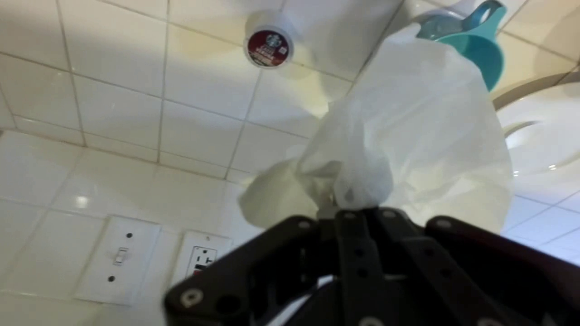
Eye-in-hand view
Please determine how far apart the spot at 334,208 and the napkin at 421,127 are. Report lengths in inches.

As the crow flies, the spot at 334,208 to the napkin at 421,127 is 2.2 in.

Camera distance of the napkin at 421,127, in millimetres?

Relative to the camera, the napkin at 421,127 sits at a depth of 153 mm.

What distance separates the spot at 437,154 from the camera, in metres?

The depth of the spot at 437,154 is 0.159 m.

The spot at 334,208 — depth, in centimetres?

Relative to the camera, the spot at 334,208 sits at a depth of 14.9 cm.

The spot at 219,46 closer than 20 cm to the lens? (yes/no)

No.

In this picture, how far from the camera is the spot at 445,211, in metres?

The distance from the camera to the spot at 445,211 is 0.173 m.

